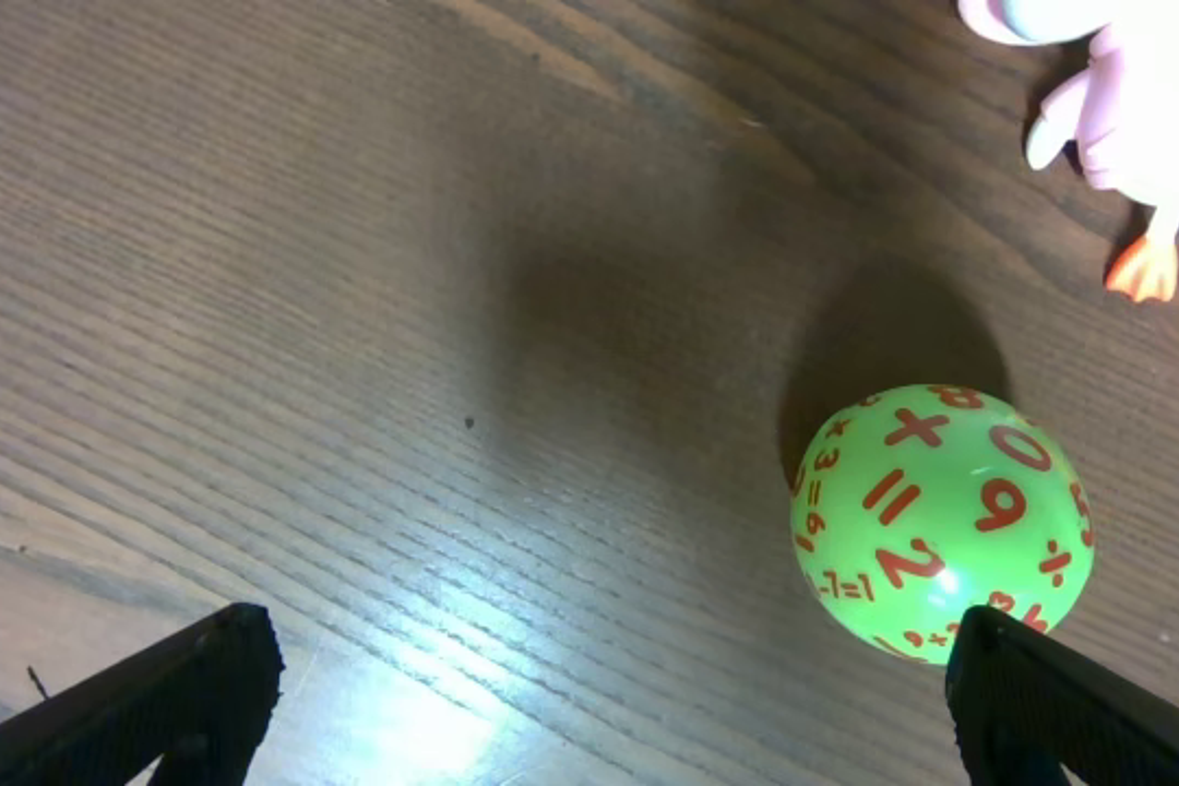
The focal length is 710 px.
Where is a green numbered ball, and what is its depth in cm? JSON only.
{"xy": [937, 514], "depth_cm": 14.5}
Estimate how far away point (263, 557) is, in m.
0.205
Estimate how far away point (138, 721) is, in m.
0.070
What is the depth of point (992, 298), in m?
0.208
